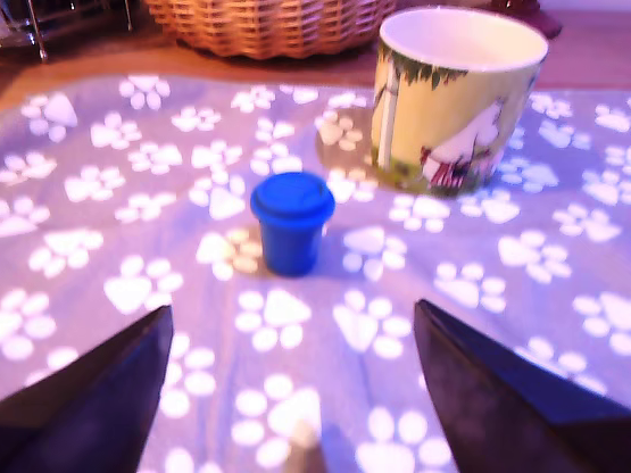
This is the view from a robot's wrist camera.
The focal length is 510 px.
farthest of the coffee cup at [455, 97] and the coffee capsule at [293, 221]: coffee cup
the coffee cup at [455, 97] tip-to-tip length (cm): 10.7
